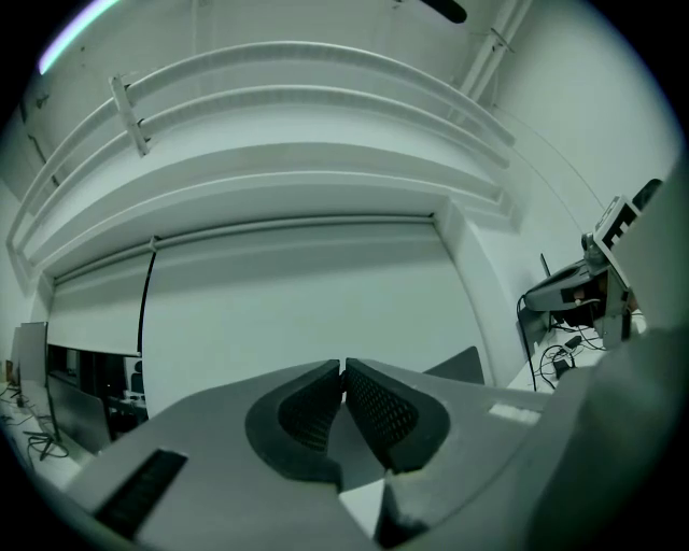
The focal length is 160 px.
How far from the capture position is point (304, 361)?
0.559m

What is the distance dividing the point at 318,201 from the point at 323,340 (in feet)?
2.116

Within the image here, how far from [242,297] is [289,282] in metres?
0.204

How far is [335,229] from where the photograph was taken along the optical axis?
84.2 centimetres

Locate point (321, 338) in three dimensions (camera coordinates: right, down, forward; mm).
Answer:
(-94, 239, 607)

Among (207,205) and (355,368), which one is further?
(207,205)

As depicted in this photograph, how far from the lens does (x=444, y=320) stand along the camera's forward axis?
2.468ft

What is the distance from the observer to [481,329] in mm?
775

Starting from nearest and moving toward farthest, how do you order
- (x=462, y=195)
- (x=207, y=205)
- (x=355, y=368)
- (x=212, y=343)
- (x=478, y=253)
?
(x=355, y=368) → (x=212, y=343) → (x=207, y=205) → (x=478, y=253) → (x=462, y=195)

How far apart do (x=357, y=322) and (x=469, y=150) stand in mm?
2292

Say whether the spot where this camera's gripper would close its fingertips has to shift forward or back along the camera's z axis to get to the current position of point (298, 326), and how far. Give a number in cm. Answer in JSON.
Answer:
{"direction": "forward", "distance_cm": 49.9}

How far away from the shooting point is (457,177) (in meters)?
0.998

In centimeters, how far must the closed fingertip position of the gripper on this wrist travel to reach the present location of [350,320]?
56.5

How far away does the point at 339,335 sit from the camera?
62.7 cm

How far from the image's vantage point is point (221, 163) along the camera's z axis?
586 millimetres

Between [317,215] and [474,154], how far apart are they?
2154 millimetres

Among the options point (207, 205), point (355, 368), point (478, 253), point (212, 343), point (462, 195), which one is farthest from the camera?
point (462, 195)

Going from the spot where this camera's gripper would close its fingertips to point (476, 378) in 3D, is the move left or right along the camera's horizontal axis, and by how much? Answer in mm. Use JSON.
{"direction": "right", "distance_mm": 408}

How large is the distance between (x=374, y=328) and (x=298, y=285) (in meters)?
0.367

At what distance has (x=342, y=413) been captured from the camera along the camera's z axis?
0.292m

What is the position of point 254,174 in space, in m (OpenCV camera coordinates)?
(-0.447, -0.504, 0.665)

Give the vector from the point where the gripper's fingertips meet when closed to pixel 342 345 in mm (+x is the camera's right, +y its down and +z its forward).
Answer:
(-19, 218, 501)

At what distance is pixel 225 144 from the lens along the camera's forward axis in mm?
558

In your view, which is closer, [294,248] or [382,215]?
[294,248]

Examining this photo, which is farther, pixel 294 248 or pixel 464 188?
pixel 464 188

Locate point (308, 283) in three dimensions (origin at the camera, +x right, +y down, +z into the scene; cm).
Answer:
(-16.0, 2.8, 69.0)

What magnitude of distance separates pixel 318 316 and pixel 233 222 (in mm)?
643
